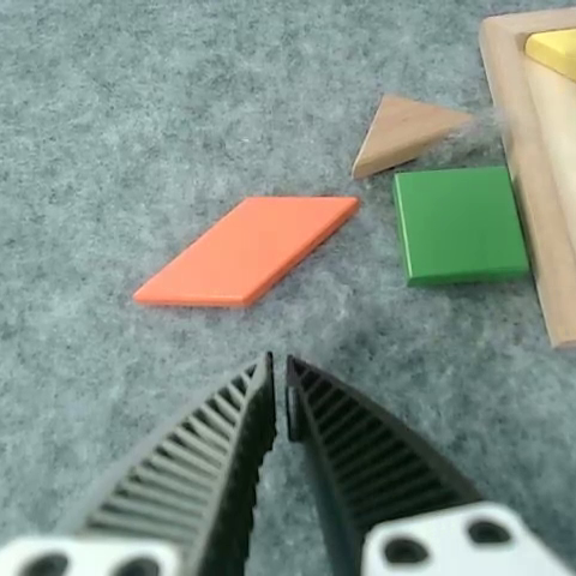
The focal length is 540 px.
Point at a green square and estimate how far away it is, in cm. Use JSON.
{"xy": [459, 225], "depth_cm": 15.4}
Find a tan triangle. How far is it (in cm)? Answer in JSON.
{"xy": [405, 131], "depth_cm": 17.3}
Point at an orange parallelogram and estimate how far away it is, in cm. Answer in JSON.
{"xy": [251, 250], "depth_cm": 15.8}
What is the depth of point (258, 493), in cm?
13.5
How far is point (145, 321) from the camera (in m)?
0.158
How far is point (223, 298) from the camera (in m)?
0.151
